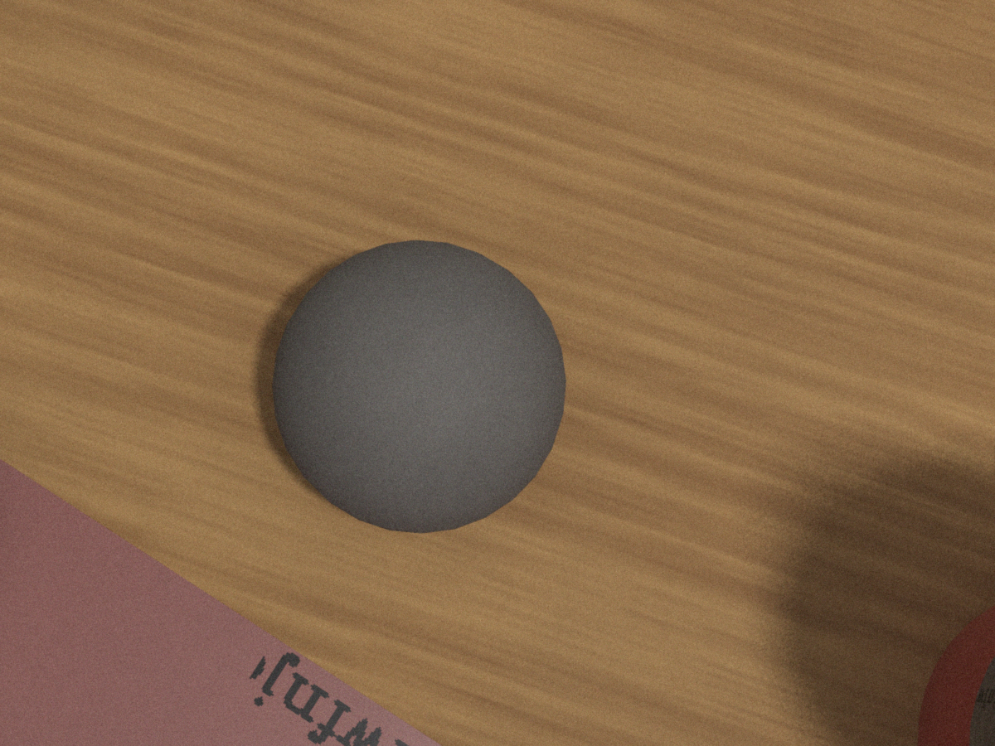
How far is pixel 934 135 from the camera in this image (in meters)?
0.389

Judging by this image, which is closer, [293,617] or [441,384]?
[441,384]

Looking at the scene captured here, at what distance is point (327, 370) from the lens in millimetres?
315

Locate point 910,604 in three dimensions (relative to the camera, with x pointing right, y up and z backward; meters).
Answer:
(0.101, -0.057, -0.367)

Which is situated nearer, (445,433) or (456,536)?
(445,433)

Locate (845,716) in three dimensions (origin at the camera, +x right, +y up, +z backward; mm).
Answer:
(84, -83, -362)

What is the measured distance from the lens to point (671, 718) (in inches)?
14.23

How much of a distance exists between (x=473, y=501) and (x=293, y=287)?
89mm

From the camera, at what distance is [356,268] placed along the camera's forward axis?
0.326 m

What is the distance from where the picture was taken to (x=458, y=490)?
31.9cm

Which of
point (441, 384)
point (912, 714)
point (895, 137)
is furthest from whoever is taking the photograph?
point (895, 137)

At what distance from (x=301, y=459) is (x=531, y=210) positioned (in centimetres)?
9.8

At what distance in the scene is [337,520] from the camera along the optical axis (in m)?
0.370

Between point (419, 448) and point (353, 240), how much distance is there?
9.0cm

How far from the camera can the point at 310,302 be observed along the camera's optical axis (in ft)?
1.072

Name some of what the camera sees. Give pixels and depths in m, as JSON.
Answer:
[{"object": "ball", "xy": [419, 386], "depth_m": 0.309}]

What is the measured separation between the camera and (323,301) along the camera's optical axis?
1.060ft

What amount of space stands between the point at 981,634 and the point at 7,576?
0.233 metres
